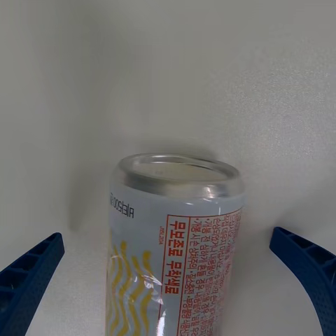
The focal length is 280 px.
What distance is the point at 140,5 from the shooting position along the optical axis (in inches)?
4.71

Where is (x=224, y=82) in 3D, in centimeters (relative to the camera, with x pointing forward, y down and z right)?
(12.3, -3.9, 2.6)

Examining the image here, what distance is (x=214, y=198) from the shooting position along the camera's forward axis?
0.285 feet

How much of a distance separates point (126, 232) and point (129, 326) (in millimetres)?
36

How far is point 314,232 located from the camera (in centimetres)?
13.5

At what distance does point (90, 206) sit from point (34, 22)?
9.3 centimetres

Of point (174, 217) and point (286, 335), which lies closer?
point (174, 217)

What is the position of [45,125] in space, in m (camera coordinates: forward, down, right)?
(0.136, -0.021, -0.061)

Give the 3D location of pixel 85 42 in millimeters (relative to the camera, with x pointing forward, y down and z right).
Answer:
(125, -58, -38)

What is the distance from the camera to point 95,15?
122mm

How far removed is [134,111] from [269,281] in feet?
0.36

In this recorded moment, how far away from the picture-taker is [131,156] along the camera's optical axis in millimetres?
134

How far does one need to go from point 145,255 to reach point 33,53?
0.11 metres

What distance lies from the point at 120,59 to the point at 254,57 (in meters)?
0.06

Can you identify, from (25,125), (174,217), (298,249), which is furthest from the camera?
(25,125)

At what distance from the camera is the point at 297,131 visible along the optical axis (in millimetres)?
125

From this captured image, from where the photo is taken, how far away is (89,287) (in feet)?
0.51

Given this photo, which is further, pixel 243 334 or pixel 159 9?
pixel 243 334

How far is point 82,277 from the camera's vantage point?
0.15 m

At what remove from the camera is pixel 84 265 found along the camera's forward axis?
152 millimetres

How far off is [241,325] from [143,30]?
159 millimetres

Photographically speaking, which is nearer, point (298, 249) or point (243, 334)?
point (298, 249)

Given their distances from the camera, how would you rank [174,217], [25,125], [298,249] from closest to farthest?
1. [174,217]
2. [298,249]
3. [25,125]
